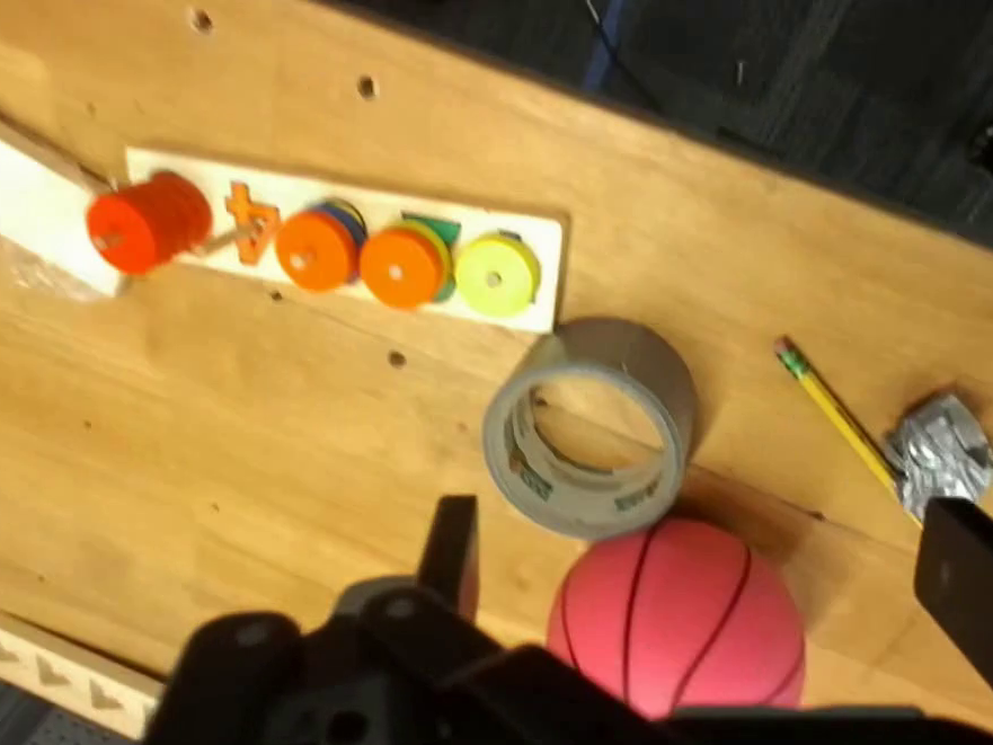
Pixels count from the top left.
**Question:** If the pencil at (785, 351) were stacked directly on top of the grey tape roll at (590, 503), which way would the pencil at (785, 351) have to shift sideways in the image: right or left?
**Answer:** Left

**Question:** Suppose the image is cut in two down the middle and only the left piece is saved. Is the pencil at (785, 351) in the saved piece?
**Answer:** No

**Question:** Is a rightward sweep from the image centre the one that risks meeting the pink basketball at (674, 623)?
**Answer:** Yes

**Question:** Does moving the pink basketball at (674, 623) to the image centre require decreasing its x-coordinate?
**Answer:** Yes

